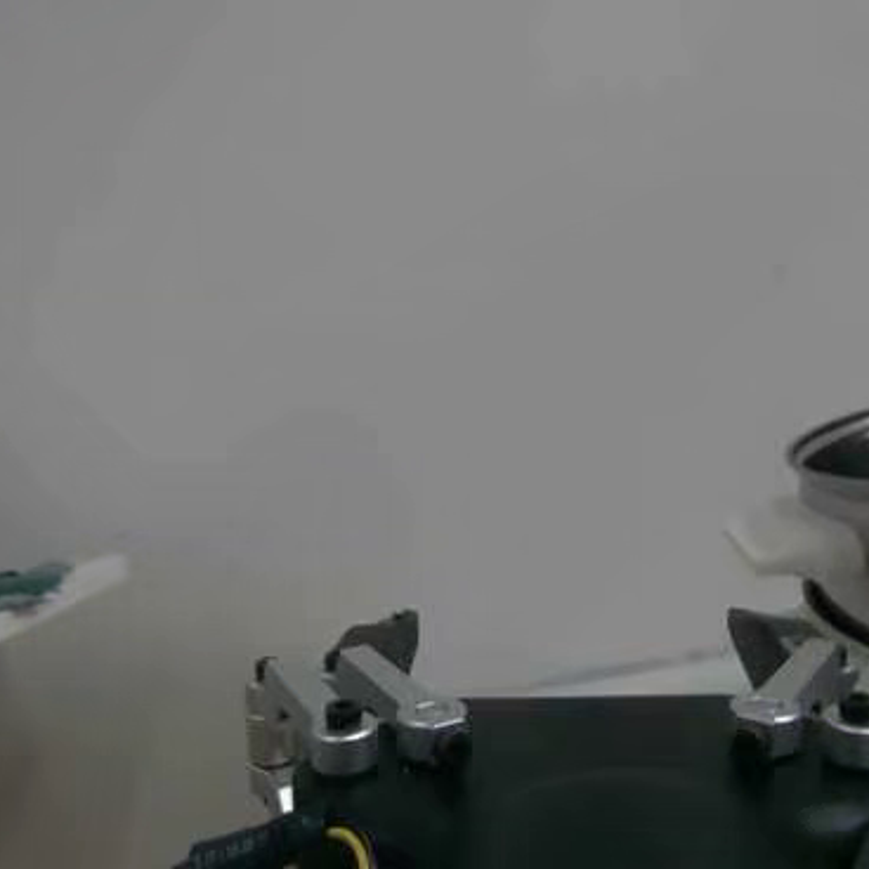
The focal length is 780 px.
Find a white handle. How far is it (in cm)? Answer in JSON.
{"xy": [794, 541], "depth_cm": 33.3}
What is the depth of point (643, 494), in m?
0.694
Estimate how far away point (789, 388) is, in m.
0.671
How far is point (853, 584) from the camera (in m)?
0.331
